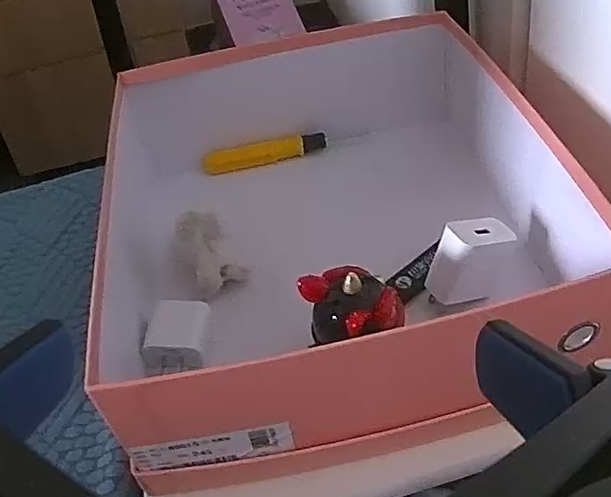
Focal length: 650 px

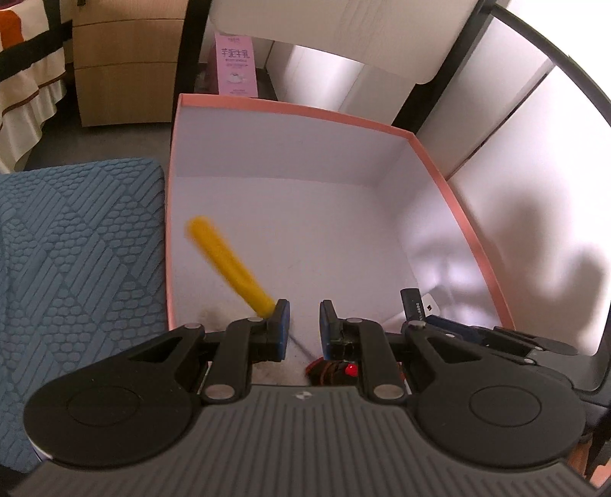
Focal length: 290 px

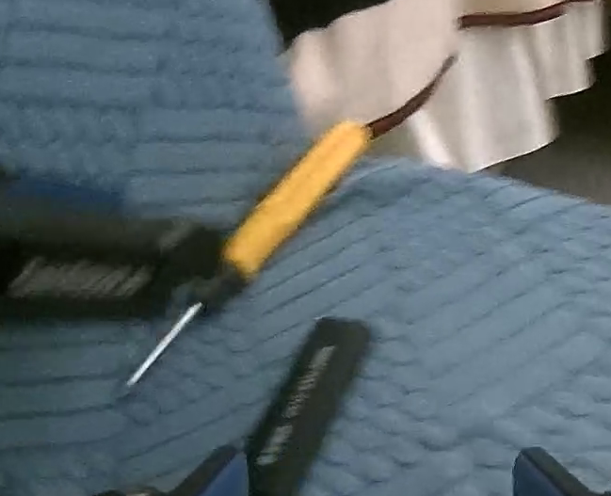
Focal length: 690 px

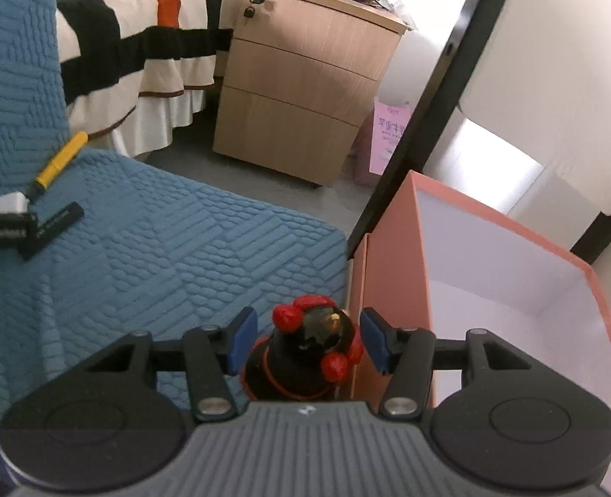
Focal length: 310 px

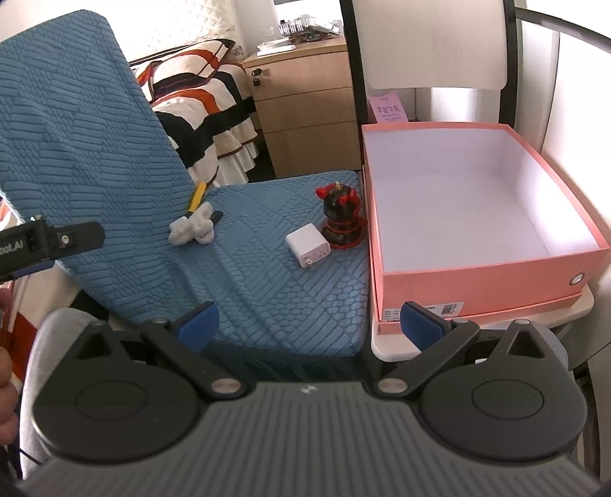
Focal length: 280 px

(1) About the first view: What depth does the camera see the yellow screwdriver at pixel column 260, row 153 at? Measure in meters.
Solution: 0.615 m
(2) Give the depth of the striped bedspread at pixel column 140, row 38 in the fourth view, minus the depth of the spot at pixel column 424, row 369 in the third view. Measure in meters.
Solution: 0.183 m
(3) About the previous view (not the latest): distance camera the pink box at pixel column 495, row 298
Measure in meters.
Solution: 0.361 m
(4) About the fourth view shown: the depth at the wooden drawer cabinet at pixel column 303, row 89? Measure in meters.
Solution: 0.780 m
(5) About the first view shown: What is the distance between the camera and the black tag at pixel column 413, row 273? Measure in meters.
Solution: 0.492 m
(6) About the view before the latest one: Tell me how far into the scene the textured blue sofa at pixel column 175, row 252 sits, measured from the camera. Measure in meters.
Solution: 0.282 m
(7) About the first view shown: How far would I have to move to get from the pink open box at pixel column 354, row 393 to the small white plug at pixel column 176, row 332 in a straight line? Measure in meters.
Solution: 0.159 m
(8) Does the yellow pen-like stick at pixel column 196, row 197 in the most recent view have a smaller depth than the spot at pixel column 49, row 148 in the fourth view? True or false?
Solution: False
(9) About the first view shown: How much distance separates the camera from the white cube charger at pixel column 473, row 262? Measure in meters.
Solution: 0.437 m
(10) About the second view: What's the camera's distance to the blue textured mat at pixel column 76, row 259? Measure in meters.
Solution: 0.223 m
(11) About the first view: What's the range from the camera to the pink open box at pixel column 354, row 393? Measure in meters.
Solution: 0.343 m
